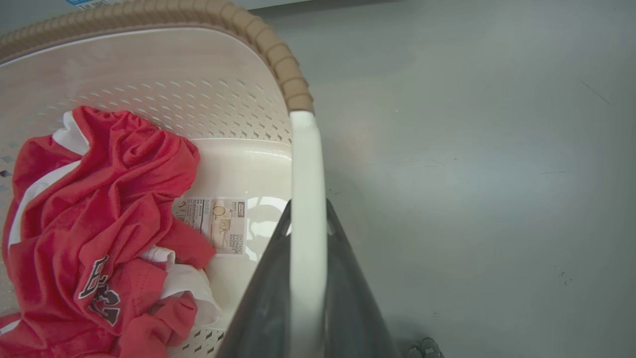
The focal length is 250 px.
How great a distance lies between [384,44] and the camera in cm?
28.0

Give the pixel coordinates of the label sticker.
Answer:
[218, 225]

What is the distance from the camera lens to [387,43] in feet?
0.919

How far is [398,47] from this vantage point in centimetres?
27.9

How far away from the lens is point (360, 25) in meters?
0.283
